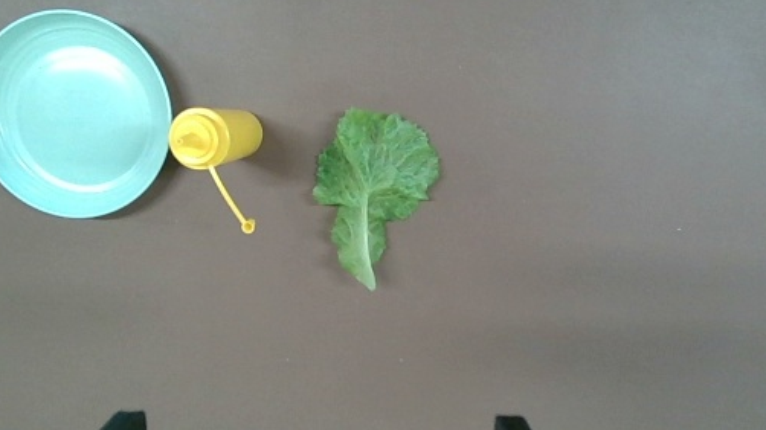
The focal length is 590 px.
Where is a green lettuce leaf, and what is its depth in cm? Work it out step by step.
Position in the image: (380, 165)
Opposite edges: (334, 243), (406, 121)
Size in the image = sqrt((406 - 334)^2 + (243 - 121)^2) = 142 px
True size: about 14.0 cm
Distance = focal length * true size / size in the image = 590 * 14.0 / 142 = 58.2 cm
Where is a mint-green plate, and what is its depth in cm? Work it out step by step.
Position in the image: (67, 96)
Opposite edges: (69, 11), (69, 217)
Size in the image = 217 - 11 = 206 px
True size: about 19.8 cm
Distance = focal length * true size / size in the image = 590 * 19.8 / 206 = 56.7 cm
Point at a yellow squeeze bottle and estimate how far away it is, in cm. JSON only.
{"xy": [206, 136], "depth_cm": 43.9}
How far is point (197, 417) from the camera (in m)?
0.648
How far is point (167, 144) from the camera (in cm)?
57.1
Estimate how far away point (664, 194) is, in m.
0.590
